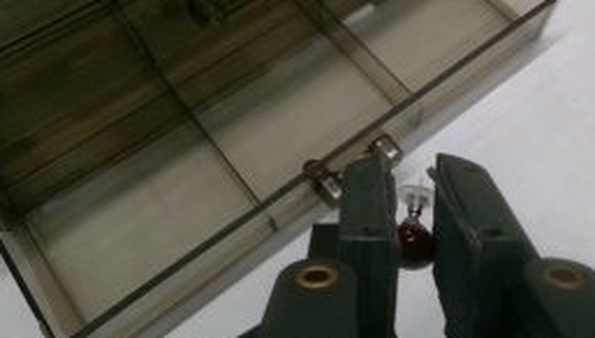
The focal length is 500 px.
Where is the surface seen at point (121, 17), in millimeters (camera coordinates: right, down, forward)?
(-54, -47, 164)

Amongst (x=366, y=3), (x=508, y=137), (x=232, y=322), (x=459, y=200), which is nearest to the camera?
(x=459, y=200)

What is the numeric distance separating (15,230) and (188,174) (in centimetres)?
6.4

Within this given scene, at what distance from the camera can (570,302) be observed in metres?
0.062

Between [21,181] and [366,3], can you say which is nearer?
[21,181]

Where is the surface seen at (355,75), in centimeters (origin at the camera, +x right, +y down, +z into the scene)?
(2.6, -4.1, 22.0)

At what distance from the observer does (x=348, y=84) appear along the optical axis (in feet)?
0.716

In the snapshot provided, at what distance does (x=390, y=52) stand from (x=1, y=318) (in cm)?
18.3

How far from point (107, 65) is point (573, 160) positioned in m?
0.178

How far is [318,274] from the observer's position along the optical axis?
74mm

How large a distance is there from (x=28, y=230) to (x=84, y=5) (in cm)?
9.4

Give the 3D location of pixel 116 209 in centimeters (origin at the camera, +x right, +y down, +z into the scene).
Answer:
(-6.8, 1.6, 20.3)

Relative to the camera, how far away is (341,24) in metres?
0.222

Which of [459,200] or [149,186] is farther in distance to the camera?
[149,186]

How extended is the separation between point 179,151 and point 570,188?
15.8 cm

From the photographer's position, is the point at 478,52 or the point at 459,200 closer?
the point at 459,200

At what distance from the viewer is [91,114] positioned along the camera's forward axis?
0.200m

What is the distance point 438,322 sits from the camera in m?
0.172

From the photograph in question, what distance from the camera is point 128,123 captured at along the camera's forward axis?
0.211m

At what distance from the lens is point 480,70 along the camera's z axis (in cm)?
20.1

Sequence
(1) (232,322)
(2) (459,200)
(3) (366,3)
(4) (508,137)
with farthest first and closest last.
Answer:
1. (3) (366,3)
2. (4) (508,137)
3. (1) (232,322)
4. (2) (459,200)

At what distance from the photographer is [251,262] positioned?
0.189m

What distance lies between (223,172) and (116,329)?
0.069m
